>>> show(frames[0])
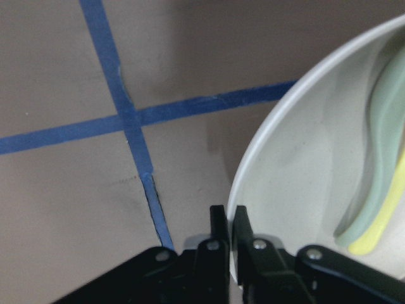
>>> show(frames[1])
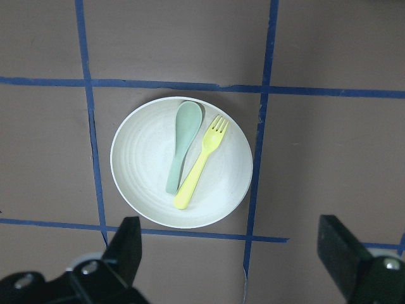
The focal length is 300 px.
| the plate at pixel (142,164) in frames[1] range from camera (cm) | 43.4 |
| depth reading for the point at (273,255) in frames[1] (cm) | 48.3 |
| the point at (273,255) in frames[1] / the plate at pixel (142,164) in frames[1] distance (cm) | 25.6 |
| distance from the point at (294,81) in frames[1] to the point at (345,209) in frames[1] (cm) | 21.2 |
